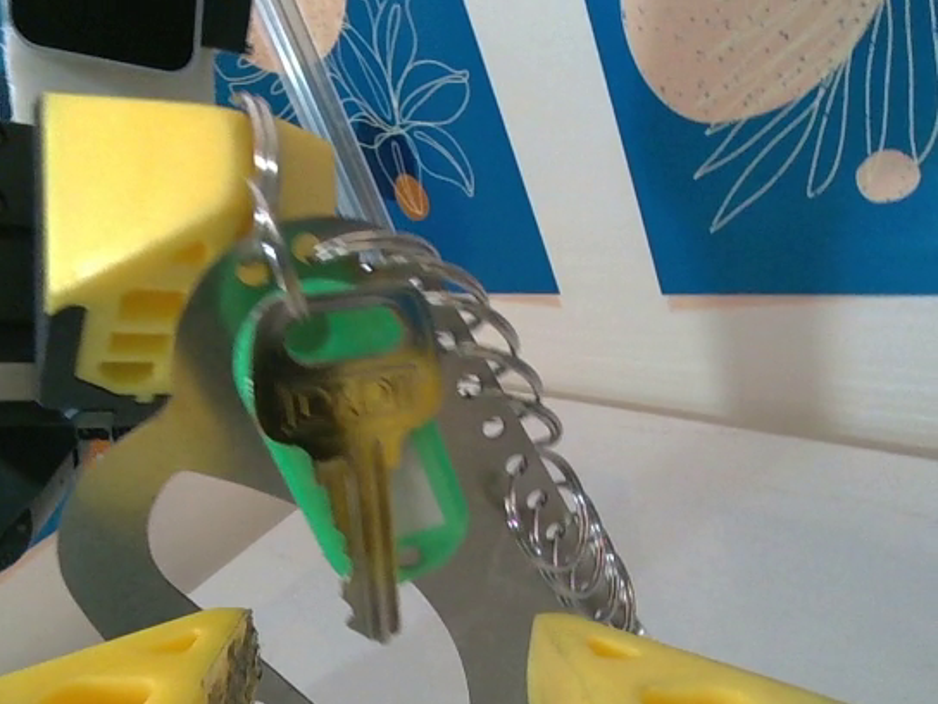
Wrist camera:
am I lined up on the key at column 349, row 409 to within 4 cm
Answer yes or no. Yes.
